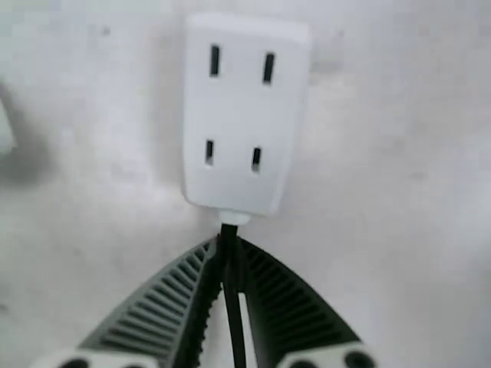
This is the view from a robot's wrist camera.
<question>Can you estimate how wide the plug @ <246, 63> actually is? A rough figure will do. Tell me briefly.</question>
<answer>Somewhere near 3 cm.</answer>
